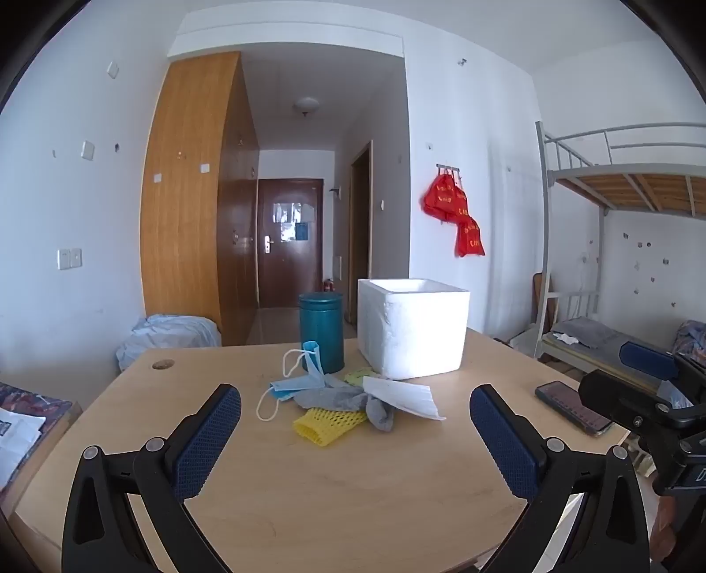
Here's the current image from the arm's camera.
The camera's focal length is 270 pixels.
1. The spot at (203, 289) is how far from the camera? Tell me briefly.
Estimated at 1.56 m.
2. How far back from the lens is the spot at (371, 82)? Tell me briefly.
Depth: 1.83 m.
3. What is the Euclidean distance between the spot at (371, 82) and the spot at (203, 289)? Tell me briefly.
Somewhere around 2.25 m.
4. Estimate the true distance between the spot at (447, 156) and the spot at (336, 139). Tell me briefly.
Estimated: 2.31 m.
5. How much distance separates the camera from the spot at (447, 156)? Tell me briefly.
The camera is 1.66 m from the spot at (447, 156).
